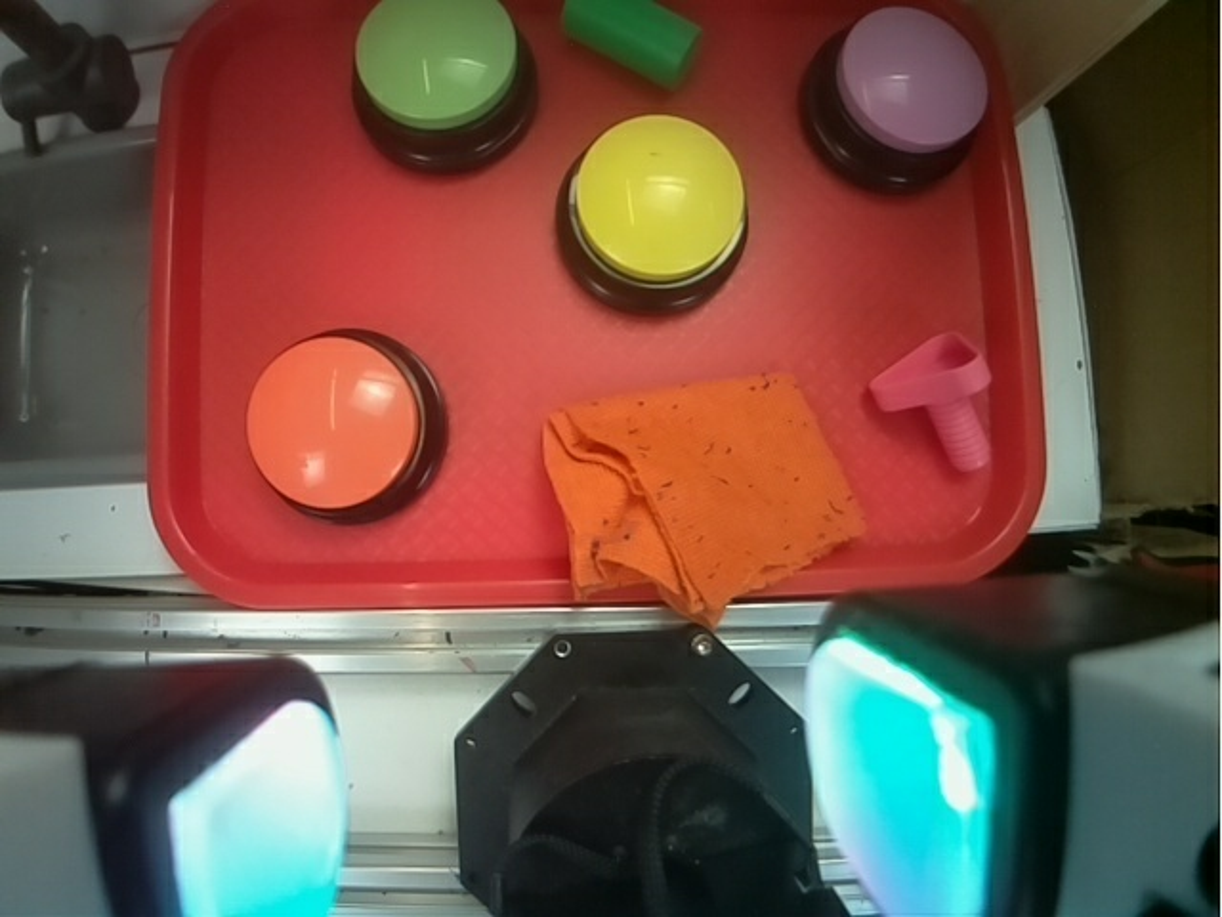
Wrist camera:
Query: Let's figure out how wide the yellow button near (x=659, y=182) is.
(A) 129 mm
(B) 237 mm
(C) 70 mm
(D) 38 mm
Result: C
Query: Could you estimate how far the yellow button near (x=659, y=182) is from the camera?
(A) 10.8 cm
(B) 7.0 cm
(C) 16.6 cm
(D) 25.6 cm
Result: D
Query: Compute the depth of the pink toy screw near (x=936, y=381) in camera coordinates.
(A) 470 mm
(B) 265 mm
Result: B
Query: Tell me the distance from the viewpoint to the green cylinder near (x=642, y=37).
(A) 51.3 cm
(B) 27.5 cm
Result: B
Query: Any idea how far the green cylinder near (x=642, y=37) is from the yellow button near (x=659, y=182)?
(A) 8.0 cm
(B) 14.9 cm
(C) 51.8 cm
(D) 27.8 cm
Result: A
